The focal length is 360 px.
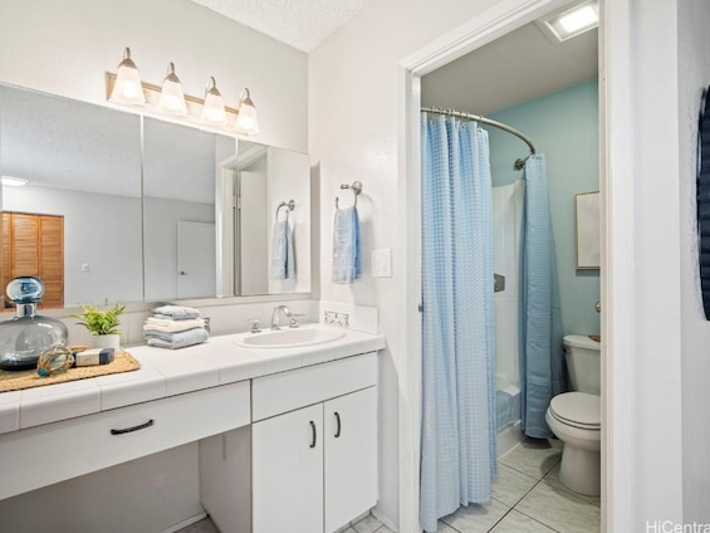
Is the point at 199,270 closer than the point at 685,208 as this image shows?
No

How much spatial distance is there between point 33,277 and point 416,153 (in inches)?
61.5

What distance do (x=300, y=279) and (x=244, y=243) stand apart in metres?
0.38

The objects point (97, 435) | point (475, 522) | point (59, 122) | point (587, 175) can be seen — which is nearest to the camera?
point (97, 435)

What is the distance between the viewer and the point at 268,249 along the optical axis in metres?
1.97

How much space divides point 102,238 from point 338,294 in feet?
3.61

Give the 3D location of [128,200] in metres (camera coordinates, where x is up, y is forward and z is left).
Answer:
(0.28, 1.52, 0.97)

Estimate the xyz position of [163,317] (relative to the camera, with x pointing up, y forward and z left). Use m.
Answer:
(-0.21, 1.50, 0.80)

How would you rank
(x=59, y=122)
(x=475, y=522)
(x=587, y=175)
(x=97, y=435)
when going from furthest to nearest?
(x=587, y=175)
(x=475, y=522)
(x=59, y=122)
(x=97, y=435)

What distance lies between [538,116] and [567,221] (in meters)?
0.83

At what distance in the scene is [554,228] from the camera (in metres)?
2.70

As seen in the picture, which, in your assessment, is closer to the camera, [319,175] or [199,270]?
[199,270]

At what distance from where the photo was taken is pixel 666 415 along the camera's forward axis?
3.35 feet

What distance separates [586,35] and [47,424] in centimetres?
288

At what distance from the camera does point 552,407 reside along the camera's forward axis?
6.77ft

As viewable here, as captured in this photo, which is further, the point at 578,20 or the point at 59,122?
the point at 578,20

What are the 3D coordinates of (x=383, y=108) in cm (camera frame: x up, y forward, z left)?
(74, 170, -13)

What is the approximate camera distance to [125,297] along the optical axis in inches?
59.1

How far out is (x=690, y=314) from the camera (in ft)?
3.68

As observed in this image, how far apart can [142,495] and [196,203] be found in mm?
1309

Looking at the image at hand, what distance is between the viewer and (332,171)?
199 centimetres

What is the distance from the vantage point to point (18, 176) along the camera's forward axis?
1293 mm

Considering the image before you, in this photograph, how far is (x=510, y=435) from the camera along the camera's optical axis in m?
2.39
